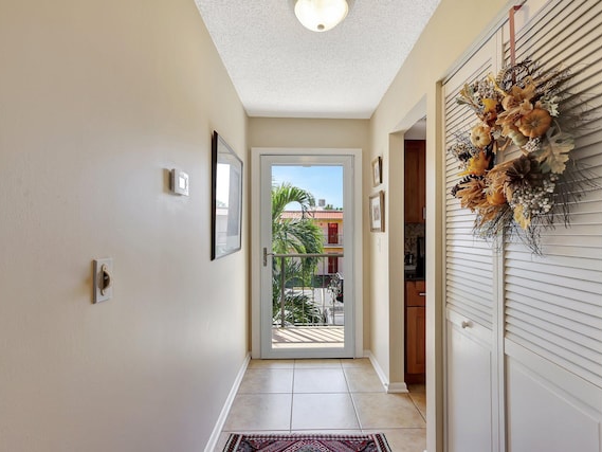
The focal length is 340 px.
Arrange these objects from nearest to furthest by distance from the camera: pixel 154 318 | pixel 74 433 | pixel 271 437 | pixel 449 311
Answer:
pixel 74 433 < pixel 154 318 < pixel 449 311 < pixel 271 437

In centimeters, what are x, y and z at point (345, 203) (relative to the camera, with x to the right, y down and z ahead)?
(45, -22, 340)

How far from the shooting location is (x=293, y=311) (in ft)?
11.5

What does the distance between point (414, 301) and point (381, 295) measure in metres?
0.28

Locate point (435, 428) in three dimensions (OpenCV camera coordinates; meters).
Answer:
(0.70, 1.05, 1.76)

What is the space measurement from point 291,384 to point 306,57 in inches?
97.9

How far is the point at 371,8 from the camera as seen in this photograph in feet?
5.77

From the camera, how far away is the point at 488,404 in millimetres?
1308

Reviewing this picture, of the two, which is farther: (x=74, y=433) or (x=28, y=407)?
(x=74, y=433)

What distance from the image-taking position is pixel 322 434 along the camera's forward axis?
214 centimetres

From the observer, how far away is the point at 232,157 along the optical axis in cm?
255

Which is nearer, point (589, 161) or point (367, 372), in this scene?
point (589, 161)

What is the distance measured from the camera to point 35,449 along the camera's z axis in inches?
27.1

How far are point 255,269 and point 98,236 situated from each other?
252 cm

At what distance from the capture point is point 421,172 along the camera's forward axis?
3031 millimetres

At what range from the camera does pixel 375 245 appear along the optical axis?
126 inches

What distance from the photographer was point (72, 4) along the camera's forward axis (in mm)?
797

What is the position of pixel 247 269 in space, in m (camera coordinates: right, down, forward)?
(-0.52, 0.42, 3.34)

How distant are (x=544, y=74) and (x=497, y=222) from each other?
453mm

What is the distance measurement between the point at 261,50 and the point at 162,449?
218 cm

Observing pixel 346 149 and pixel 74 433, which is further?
pixel 346 149

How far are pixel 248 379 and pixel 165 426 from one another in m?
1.68

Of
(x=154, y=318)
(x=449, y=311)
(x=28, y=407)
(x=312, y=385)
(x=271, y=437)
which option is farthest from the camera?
(x=312, y=385)
